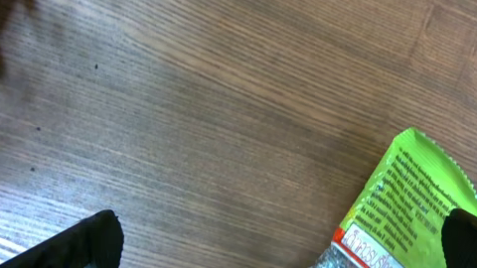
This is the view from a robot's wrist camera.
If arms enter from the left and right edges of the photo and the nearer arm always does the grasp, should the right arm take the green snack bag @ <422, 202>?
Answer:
Yes.
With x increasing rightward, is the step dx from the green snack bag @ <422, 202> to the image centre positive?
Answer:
No.
